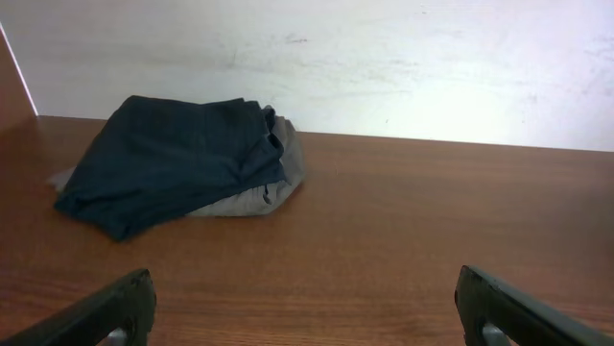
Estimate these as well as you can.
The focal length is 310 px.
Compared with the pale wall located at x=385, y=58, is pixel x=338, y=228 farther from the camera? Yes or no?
no
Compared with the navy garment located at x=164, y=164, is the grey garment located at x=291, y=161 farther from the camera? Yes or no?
yes
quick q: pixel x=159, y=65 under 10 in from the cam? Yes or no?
no
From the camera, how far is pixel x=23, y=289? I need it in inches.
11.0 in
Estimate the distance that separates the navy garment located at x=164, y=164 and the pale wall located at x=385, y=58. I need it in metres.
0.403 m
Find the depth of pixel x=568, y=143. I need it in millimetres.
622 mm
